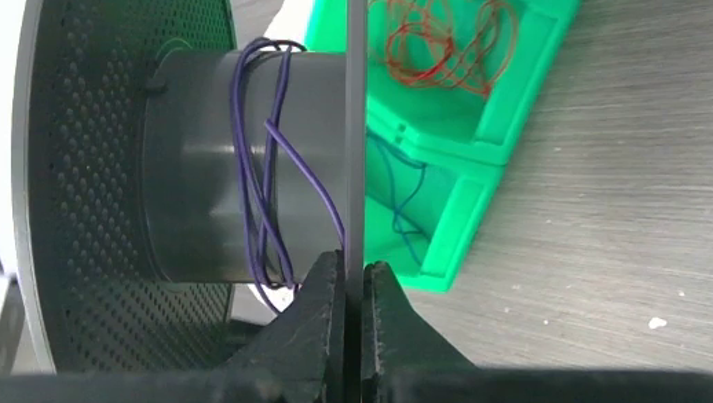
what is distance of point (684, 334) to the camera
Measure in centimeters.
37.2 centimeters
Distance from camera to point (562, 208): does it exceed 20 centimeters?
Yes
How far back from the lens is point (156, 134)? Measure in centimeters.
16.3 centimeters
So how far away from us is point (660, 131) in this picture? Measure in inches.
14.2 inches
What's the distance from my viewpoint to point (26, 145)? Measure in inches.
4.4 inches
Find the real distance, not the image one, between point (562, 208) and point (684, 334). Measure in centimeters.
11.2 centimeters
